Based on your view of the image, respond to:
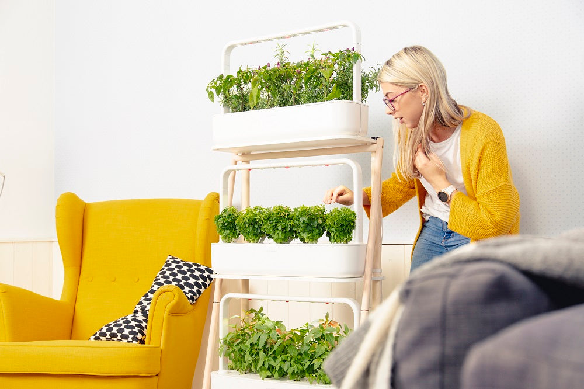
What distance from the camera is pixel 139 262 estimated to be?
270 cm

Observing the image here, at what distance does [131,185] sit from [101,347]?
1196 millimetres

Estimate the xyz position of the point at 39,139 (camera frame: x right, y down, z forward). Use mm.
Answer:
(-1424, -308, 3289)

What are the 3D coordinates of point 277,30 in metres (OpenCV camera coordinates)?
(-0.07, -0.77, 2.74)

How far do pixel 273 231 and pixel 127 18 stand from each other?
1732mm

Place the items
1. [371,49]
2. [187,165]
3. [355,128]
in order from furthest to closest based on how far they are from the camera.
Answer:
[187,165]
[371,49]
[355,128]

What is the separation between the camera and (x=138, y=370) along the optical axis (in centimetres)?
207

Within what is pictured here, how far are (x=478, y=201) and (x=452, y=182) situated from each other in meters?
0.17

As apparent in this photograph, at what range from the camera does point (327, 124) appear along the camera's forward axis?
2.06m

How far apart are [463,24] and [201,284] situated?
4.89 feet

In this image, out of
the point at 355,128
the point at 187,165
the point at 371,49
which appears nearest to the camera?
the point at 355,128

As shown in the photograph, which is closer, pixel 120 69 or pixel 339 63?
pixel 339 63

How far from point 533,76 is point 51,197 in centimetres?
259

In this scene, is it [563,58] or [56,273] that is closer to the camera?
[563,58]

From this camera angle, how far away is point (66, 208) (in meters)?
2.74

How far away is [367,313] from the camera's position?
2021 millimetres

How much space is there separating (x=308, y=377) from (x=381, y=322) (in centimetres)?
158

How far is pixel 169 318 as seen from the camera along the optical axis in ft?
7.12

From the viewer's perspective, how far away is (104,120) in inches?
126

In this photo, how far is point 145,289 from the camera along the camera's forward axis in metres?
2.64

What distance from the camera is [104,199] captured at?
125 inches

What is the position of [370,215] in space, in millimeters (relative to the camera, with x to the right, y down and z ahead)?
(283, 75, 2102)

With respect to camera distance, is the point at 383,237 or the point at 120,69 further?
the point at 120,69
